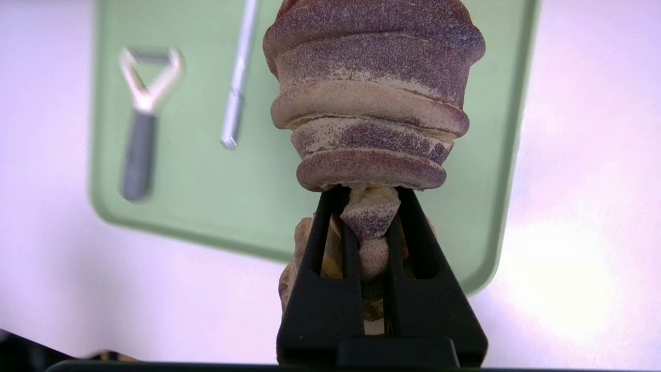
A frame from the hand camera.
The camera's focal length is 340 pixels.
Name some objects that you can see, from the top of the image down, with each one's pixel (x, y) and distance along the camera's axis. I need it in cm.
- vegetable peeler: [138, 165]; 31.0 cm
- green tray: [249, 198]; 29.6 cm

